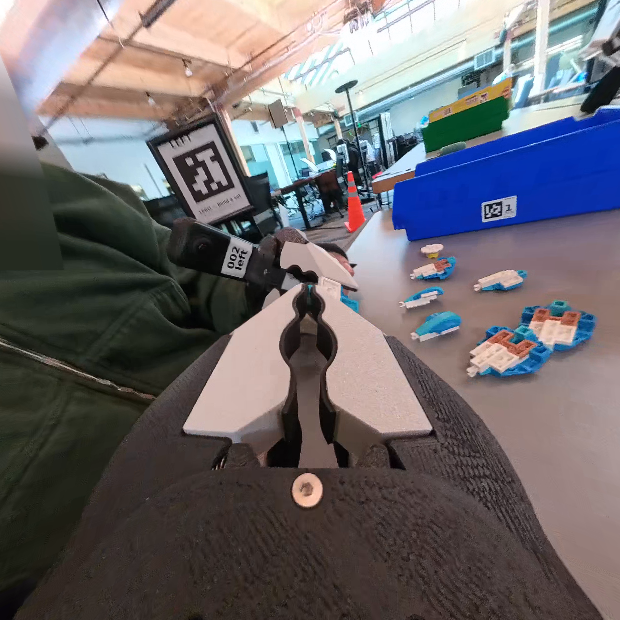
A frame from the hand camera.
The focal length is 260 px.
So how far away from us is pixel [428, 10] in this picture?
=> About 4.63 meters.
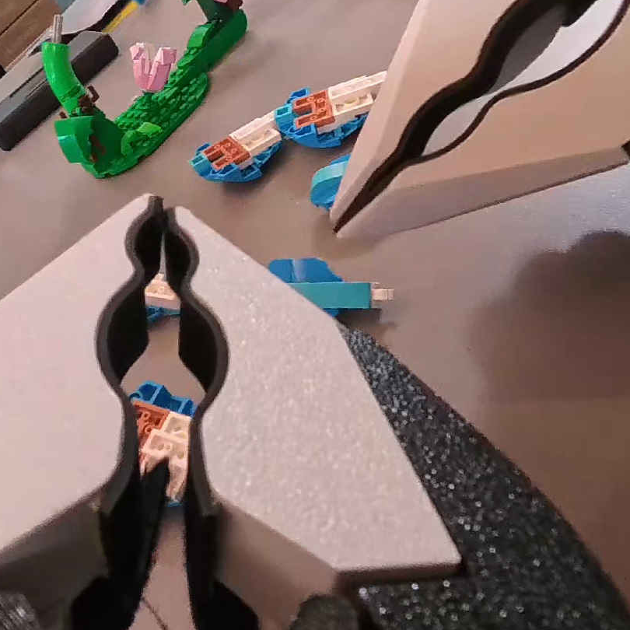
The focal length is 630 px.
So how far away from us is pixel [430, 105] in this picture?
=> About 0.15 meters.
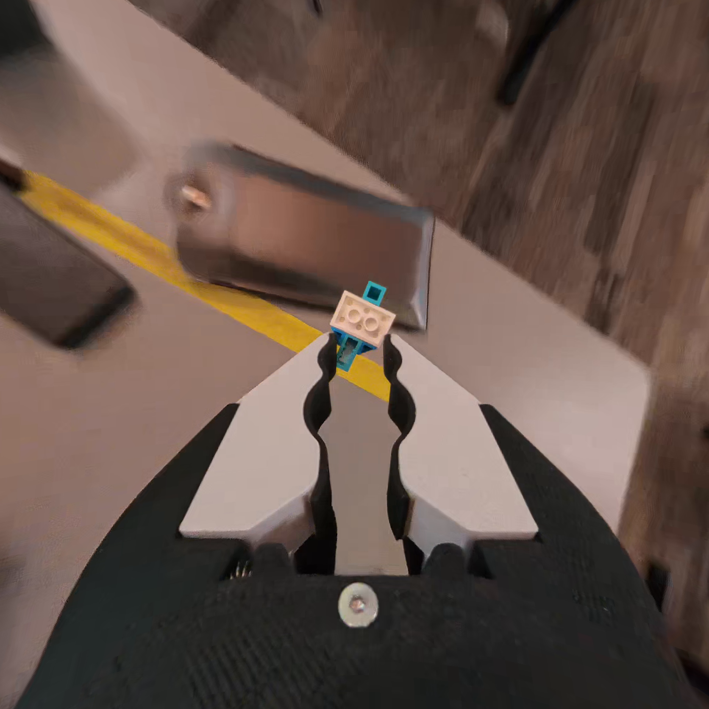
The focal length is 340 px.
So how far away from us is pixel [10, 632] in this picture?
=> About 0.20 meters.
